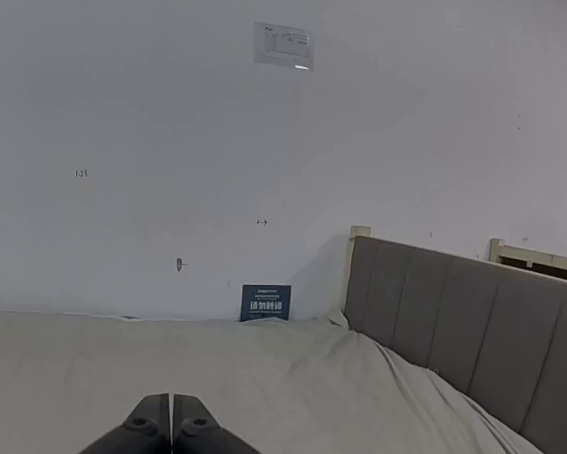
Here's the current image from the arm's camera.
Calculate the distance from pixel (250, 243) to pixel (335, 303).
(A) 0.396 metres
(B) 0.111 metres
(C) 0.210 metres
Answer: A
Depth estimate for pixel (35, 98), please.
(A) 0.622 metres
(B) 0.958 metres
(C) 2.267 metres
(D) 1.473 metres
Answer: B
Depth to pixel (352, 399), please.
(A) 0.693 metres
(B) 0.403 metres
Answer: A
